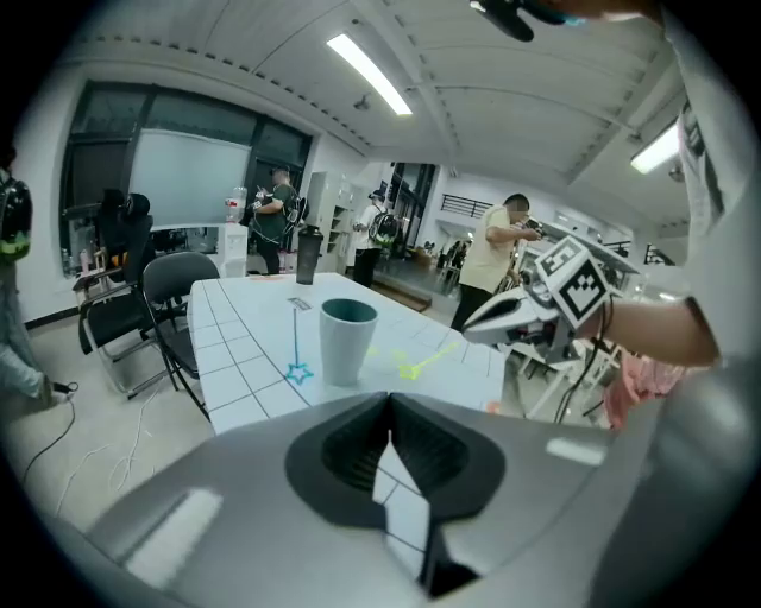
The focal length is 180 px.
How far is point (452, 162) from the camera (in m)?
2.590
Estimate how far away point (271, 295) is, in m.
0.483
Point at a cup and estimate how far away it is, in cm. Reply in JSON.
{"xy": [347, 341], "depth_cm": 21.8}
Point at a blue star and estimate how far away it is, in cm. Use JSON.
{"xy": [295, 372], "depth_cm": 25.7}
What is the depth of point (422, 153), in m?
2.752
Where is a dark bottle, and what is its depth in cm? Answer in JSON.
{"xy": [307, 255], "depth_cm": 59.1}
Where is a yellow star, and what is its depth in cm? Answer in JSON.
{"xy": [410, 372], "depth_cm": 33.0}
